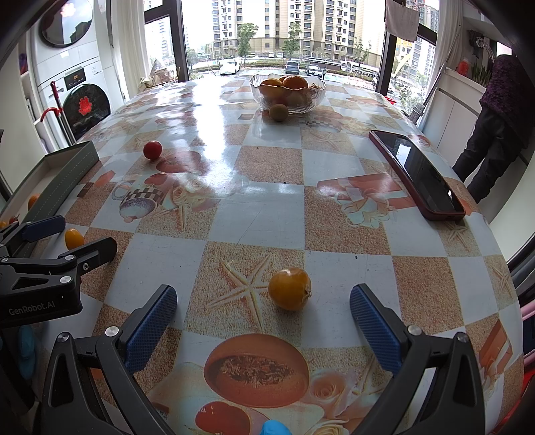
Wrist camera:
toward the phone, the camera-relative depth direction for the orange at x=288, y=287: farther
the on-screen vertical direction for getting the phone to the orange at x=288, y=287 is down
In the image, the orange at x=288, y=287 is, relative to the phone, on the left.
